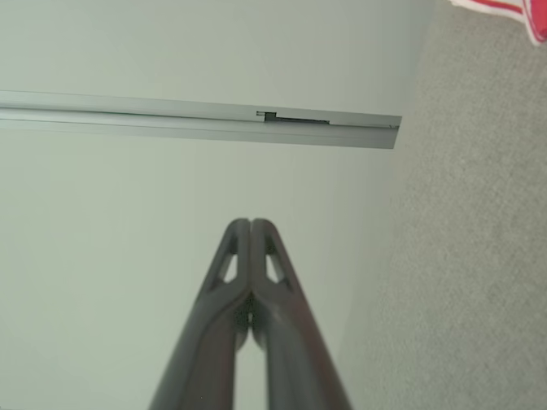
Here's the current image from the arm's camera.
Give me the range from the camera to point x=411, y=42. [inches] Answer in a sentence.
The depth of point x=411, y=42 is 25.0 inches.
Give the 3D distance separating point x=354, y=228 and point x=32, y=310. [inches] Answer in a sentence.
Point x=354, y=228 and point x=32, y=310 are 32.4 inches apart.
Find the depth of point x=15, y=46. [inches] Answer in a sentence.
Looking through the camera, point x=15, y=46 is about 24.6 inches away.
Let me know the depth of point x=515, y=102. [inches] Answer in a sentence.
The camera depth at point x=515, y=102 is 8.5 inches.
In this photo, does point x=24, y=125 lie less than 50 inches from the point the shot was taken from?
Yes.
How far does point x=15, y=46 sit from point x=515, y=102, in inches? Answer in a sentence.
Point x=515, y=102 and point x=15, y=46 sit about 28.1 inches from each other.
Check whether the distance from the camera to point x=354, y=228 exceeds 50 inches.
No.
